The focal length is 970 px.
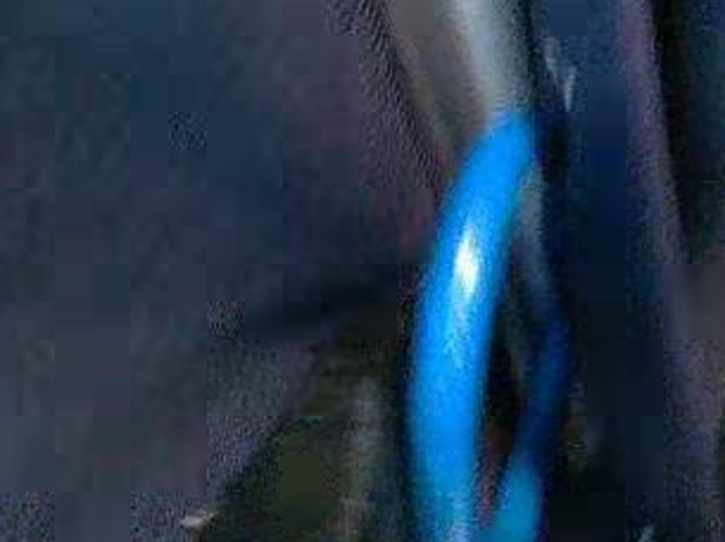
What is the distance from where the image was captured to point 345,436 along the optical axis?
3.08 inches

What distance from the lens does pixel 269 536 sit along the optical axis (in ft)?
0.237

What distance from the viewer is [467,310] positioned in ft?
0.277

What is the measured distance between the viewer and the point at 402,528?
0.085m

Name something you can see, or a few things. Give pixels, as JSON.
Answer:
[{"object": "blue hanger", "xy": [464, 343]}]
